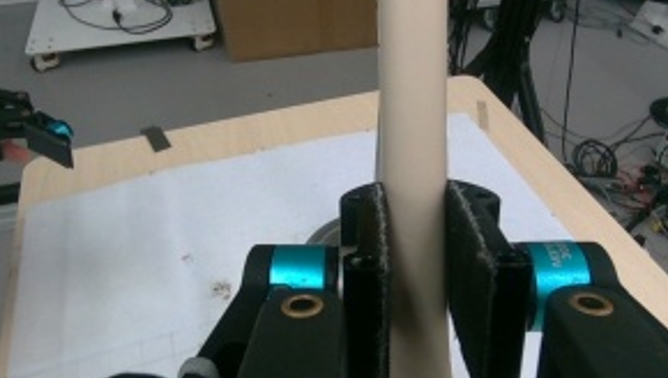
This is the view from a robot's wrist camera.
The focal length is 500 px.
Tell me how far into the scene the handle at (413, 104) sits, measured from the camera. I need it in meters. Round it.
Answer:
0.10
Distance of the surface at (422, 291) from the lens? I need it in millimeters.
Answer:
105
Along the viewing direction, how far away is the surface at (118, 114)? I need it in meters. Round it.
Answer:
1.73
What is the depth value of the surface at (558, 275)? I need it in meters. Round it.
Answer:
0.08
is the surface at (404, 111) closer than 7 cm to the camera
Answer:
no
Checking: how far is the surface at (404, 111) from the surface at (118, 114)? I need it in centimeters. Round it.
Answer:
181
